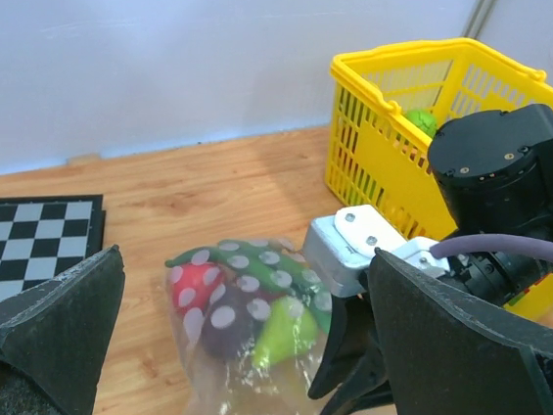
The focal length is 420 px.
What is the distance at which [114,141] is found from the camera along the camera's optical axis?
2.540ft

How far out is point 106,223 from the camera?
0.66 meters

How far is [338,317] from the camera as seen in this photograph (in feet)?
0.95

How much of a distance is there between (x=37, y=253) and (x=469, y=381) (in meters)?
0.59

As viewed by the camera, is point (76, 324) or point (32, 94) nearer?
point (76, 324)

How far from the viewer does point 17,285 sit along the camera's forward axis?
0.52m

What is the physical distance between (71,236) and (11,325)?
1.835 feet

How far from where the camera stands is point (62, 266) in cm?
54.4

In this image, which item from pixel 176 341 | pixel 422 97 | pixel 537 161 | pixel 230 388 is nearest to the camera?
pixel 537 161

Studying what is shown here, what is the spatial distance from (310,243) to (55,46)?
58.9 centimetres

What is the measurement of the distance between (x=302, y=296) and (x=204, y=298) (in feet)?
0.38

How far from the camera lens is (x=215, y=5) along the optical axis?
2.270 ft

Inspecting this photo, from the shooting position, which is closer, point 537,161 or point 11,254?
point 537,161

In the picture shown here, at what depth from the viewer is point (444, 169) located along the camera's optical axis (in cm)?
23.9

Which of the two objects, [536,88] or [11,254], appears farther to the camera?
[536,88]

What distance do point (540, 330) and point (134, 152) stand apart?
801mm

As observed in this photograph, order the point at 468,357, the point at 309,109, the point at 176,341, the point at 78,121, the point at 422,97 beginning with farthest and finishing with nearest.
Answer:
the point at 309,109 → the point at 422,97 → the point at 78,121 → the point at 176,341 → the point at 468,357

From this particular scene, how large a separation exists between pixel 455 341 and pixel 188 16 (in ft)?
2.33

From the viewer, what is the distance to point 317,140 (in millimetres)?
905

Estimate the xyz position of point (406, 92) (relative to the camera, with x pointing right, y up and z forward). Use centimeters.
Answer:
(23.0, 20.4, 76.6)

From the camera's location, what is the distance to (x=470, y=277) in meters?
0.26

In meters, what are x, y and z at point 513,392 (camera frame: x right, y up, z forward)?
(0.039, -0.031, 0.072)

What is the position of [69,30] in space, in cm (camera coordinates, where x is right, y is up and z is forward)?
(-31.4, 26.7, 61.7)
